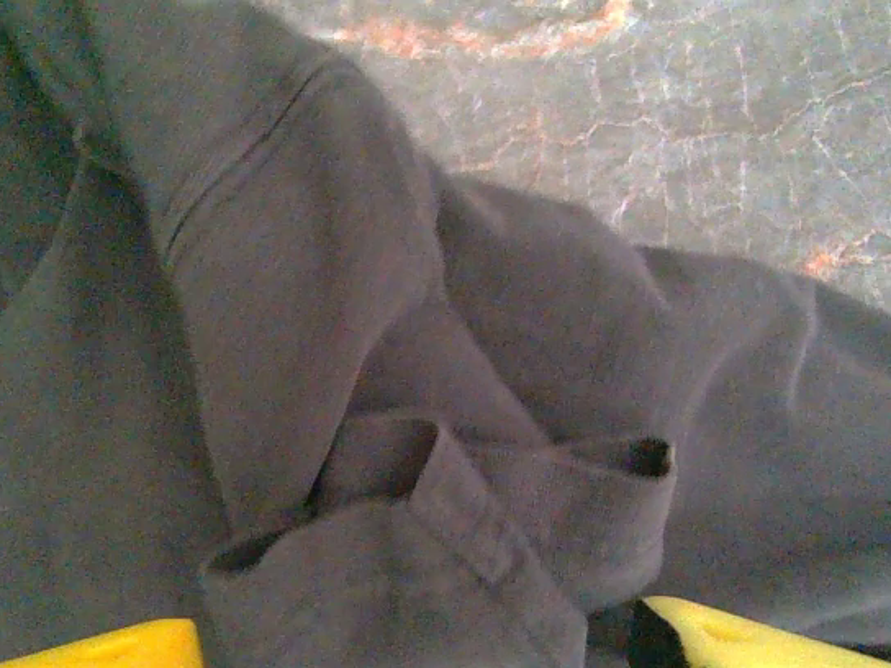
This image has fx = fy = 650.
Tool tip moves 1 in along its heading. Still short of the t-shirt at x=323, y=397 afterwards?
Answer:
yep
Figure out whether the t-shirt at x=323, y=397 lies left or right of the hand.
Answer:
Pretty sure it's left.
